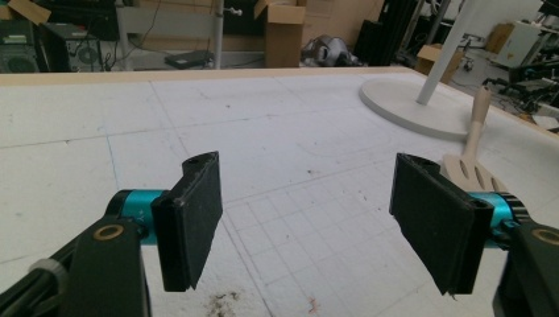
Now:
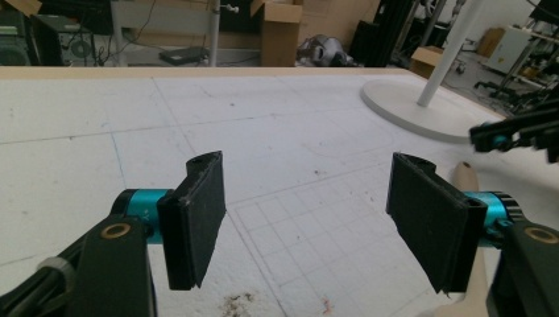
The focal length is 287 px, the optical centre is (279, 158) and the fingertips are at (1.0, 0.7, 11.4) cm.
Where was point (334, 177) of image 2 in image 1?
[327, 176]
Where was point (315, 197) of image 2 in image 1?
[307, 196]
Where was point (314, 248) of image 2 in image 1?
[303, 247]
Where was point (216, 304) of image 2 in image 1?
[202, 303]
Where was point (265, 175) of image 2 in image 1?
[257, 175]
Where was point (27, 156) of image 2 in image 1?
[23, 160]
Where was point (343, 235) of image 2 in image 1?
[333, 234]
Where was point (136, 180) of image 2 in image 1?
[129, 181]
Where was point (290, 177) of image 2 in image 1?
[283, 177]
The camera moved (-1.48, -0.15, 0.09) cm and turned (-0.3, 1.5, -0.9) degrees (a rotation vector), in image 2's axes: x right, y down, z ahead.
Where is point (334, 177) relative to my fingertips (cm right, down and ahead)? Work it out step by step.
Match in image 1: (327, 176)
Lens distortion: small
Corrected for the turn = (327, 176) rotated by (0.3, -1.5, 0.9) degrees = (319, 175)
Shift in x = 319 − 334 = -15 px
Pixels from centre = 319 − 279 = 40 px
Depth = (focal length × move right − pixels from centre × move ahead) / shift = (287 × (-1.48) − 40 × 0.09) / (-15) = (-424.76 − 3.6) / (-15) = -428.36 / (-15) = 28.6 cm
Right of the camera = (x − centre x) × depth / focal length = (334 − 279) × 28.6 / 287 = 5.5 cm
Down from the camera = (y − centre y) × depth / focal length = (177 − 158) × 28.6 / 287 = 1.9 cm
Offset = (right, down, depth) − fingertips = (5.5, 1.9, 28.6) − (1.0, 0.7, 11.4) = (4.5, 1.2, 17.2) cm
If I closed now, would that point be between the fingertips? no
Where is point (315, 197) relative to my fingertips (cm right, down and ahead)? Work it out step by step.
Match in image 1: (307, 196)
Lens distortion: small
Corrected for the turn = (307, 196) rotated by (0.3, -1.5, 0.9) degrees = (299, 195)
Shift in x = 299 − 315 = -16 px
Pixels from centre = 299 − 279 = 20 px
Depth = (focal length × move right − pixels from centre × move ahead) / shift = (287 × (-1.48) − 20 × 0.09) / (-16) = (-424.76 − 1.8) / (-16) = -426.56 / (-16) = 26.7 cm
Right of the camera = (x − centre x) × depth / focal length = (315 − 279) × 26.7 / 287 = 3.3 cm
Down from the camera = (y − centre y) × depth / focal length = (197 − 158) × 26.7 / 287 = 3.6 cm
Offset = (right, down, depth) − fingertips = (3.3, 3.6, 26.7) − (1.0, 0.7, 11.4) = (2.3, 2.9, 15.3) cm
If I closed now, would that point be between the fingertips? no
